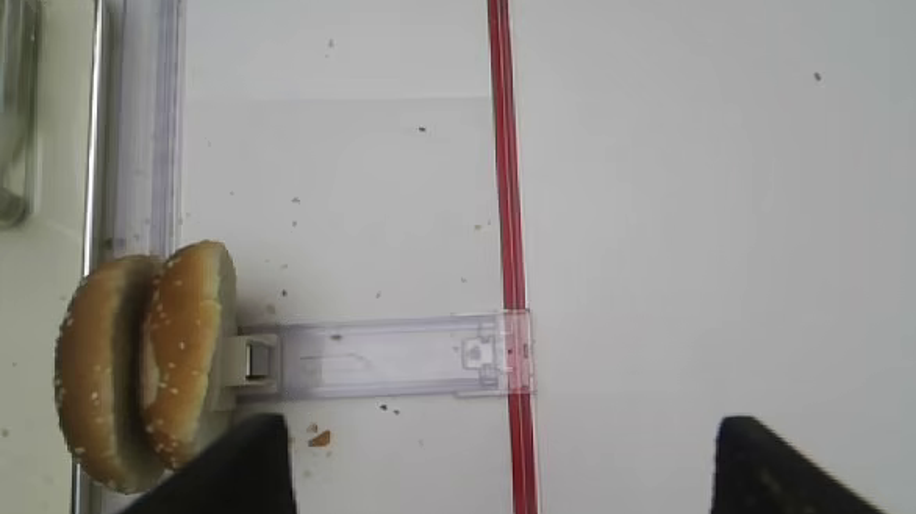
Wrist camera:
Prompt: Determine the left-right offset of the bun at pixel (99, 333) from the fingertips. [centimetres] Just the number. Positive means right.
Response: -13.4

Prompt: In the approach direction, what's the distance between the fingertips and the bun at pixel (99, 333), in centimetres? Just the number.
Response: 13.2

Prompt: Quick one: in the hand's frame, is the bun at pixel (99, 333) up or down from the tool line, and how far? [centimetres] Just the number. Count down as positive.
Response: 4.2

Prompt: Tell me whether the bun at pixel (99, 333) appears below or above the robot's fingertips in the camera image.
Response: above

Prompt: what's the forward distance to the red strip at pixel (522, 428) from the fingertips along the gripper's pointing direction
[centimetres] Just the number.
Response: 19.4

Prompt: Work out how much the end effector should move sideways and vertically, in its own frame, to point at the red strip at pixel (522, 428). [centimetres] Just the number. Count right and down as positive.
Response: [1.0, 12.2]

